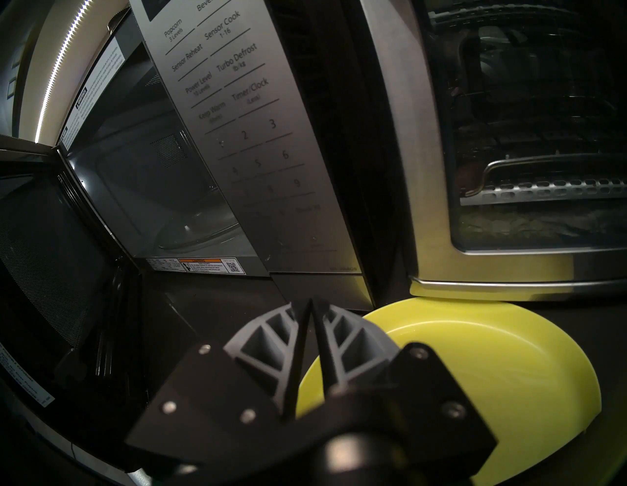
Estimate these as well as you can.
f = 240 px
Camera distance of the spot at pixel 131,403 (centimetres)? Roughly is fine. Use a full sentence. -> In camera coordinates, the spot at pixel 131,403 has a depth of 17 cm.
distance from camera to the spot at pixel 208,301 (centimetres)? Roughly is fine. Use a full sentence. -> Along the camera's viewing axis, the spot at pixel 208,301 is 31 cm out.
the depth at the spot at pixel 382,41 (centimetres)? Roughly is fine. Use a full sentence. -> As far as I can tell, the spot at pixel 382,41 is 9 cm from the camera.
